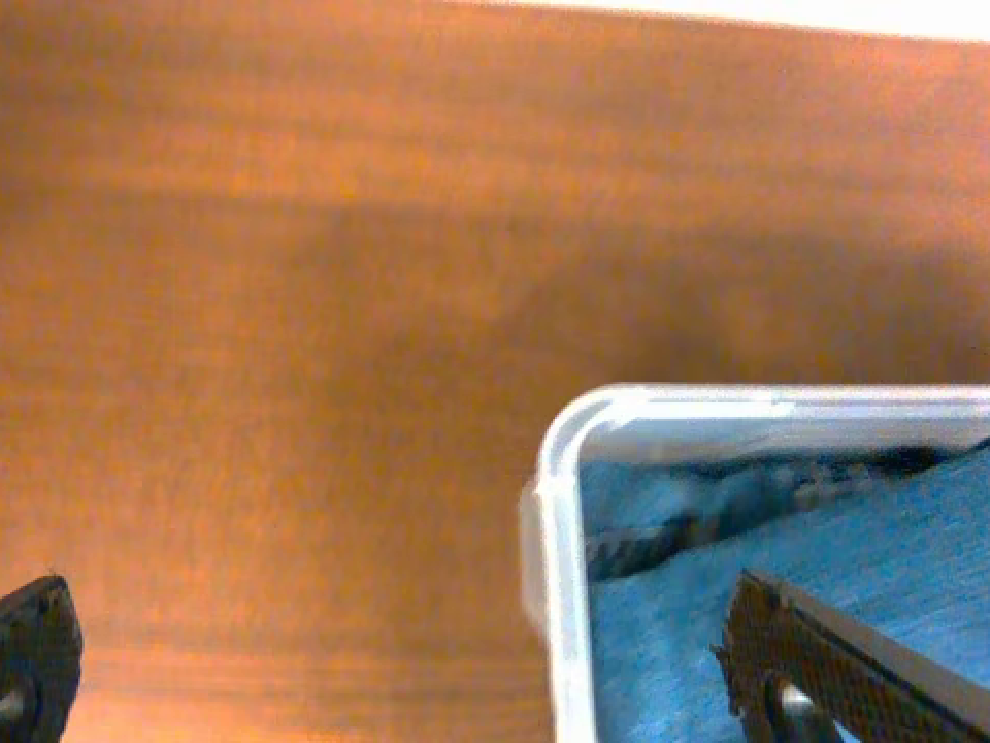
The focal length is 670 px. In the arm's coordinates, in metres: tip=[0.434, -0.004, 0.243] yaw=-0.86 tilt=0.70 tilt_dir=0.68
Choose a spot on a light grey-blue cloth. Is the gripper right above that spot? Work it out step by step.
Light grey-blue cloth: pixel (912, 554)
Going straight down, the gripper lands at: (390, 560)
Offset right in the image ≈ 0.178 m
Offset up in the image ≈ 0.006 m
Image right, in the arm's axes = (cos(yaw), sin(yaw)) = (cos(-0.86), sin(-0.86)) = (0.652, -0.758)
Image up, in the arm's axes = (-sin(yaw), cos(yaw)) = (0.758, 0.652)
Move = offset right * image right + offset up * image up = 0.178 * (0.652, -0.758) + 0.006 * (0.758, 0.652) = (0.121, -0.131) m
New position = tip + move = (0.434, -0.004) + (0.121, -0.131) = (0.555, -0.135) m
Distance to move = sqrt(0.121^2 + (-0.131)^2) = 0.178 m
Lined up (within 0.02 m)? 0.178 >= 0.02, so no
